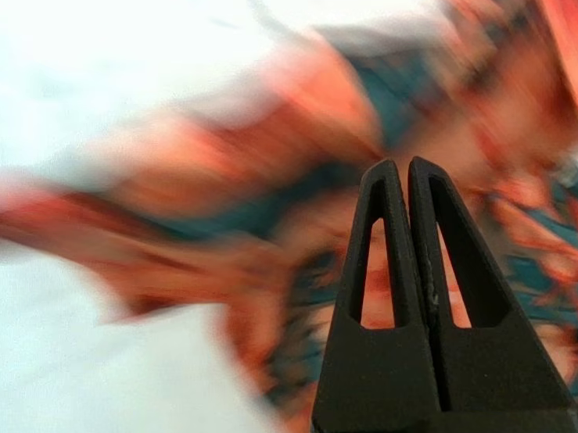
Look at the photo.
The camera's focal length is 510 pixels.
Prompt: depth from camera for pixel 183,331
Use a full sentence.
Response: Pixel 183,331 has a depth from the camera of 49.4 cm.

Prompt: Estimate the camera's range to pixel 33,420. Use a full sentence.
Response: The camera is separated from pixel 33,420 by 47.2 cm.

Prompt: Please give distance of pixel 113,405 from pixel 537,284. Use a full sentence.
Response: The real-world distance between pixel 113,405 and pixel 537,284 is approximately 42.6 cm.

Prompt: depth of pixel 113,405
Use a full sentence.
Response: The camera is separated from pixel 113,405 by 47.7 cm.

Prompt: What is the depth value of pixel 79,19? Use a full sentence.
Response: The depth of pixel 79,19 is 60.3 cm.

